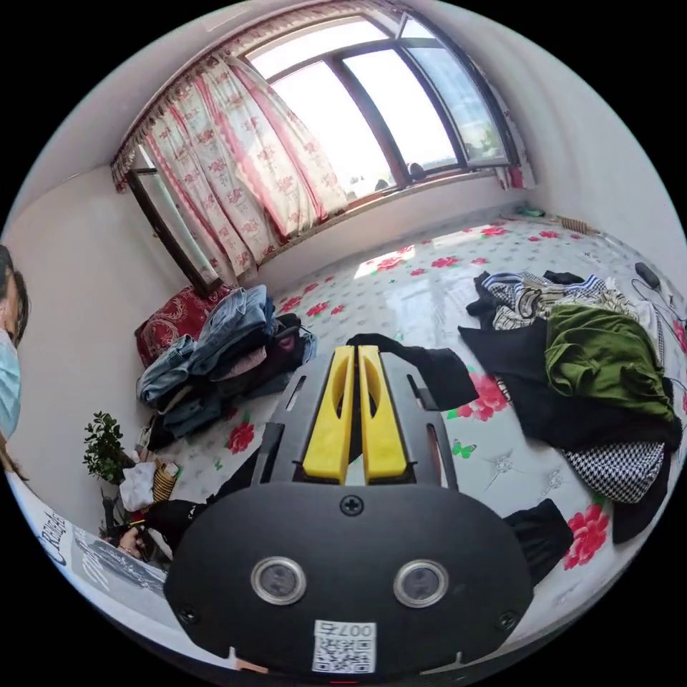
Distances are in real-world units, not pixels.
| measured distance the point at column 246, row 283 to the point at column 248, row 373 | 120cm |
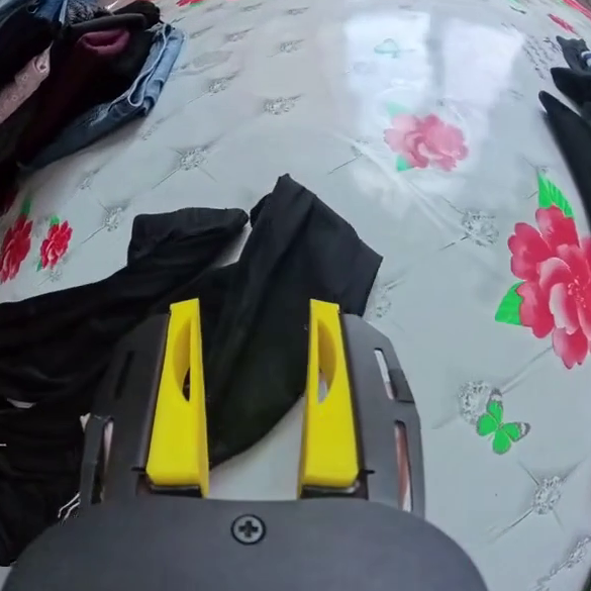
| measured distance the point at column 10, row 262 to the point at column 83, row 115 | 26cm |
